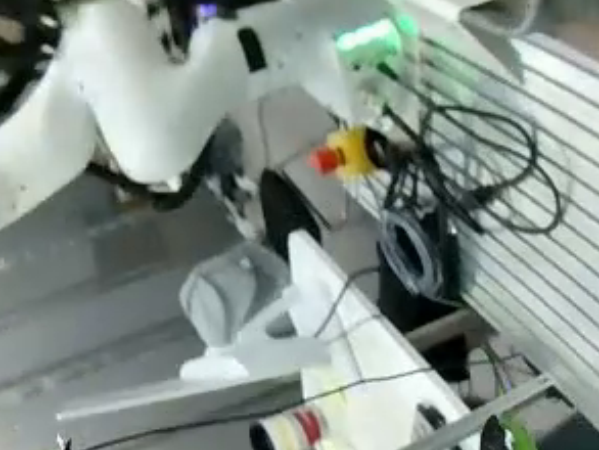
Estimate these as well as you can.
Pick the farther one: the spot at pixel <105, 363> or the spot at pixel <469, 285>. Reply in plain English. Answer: Farther: the spot at pixel <105, 363>
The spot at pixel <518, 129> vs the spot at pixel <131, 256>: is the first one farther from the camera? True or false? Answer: false
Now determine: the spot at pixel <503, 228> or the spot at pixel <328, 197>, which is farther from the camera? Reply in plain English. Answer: It would be the spot at pixel <328, 197>.
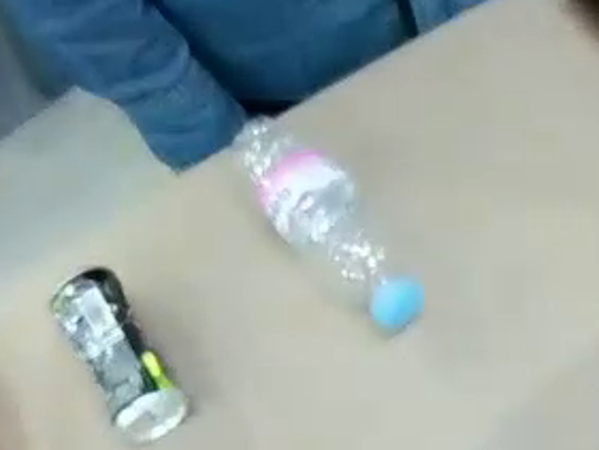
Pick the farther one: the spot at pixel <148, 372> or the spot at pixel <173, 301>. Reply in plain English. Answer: Farther: the spot at pixel <173, 301>
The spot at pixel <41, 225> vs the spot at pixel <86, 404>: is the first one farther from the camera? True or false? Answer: true
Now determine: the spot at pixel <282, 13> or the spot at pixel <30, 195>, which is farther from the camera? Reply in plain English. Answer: It would be the spot at pixel <30, 195>.
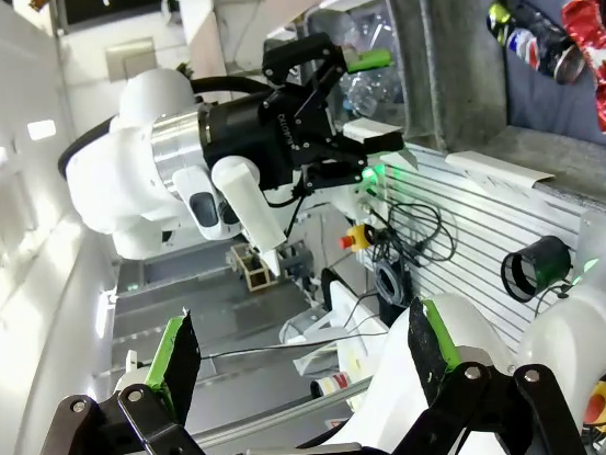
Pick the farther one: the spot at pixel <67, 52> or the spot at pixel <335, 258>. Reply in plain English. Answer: Farther: the spot at pixel <67, 52>
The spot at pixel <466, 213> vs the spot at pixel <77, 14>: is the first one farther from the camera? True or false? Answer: false
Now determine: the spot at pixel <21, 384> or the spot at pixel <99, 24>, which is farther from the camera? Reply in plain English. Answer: It would be the spot at pixel <99, 24>.
